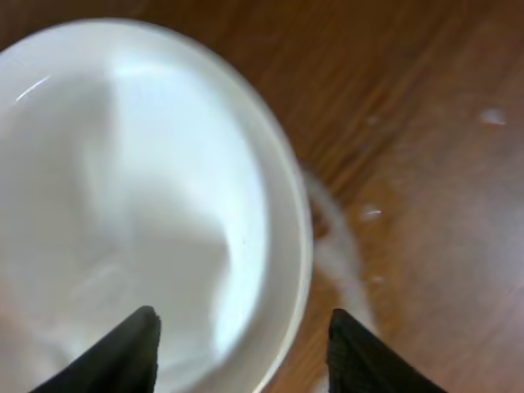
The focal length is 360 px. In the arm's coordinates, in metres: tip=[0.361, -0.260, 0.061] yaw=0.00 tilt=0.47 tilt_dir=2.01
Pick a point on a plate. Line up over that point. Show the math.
Plate: at (114, 201)
Spot straight below the gripper: (269, 275)
Gap right in the picture ≈ -0.078 m
Gap up in the picture ≈ 0.031 m
Picture right, in the arm's axes = (cos(yaw), sin(yaw)) = (cos(0.00), sin(0.00)) = (1.000, 0.000)
Picture up, in the arm's axes = (-sin(yaw), cos(yaw)) = (0.000, 1.000)
Move = gap right * picture right + gap up * picture up = -0.078 * (1.000, 0.000) + 0.031 * (0.000, 1.000) = (-0.078, 0.031) m
Goal = tip + move = (0.361, -0.260) + (-0.078, 0.031) = (0.283, -0.229) m
Length of the move = sqrt((-0.078)^2 + 0.031^2) = 0.084 m
Lined up before the move (within 0.02 m)? 0.084 >= 0.02, so no
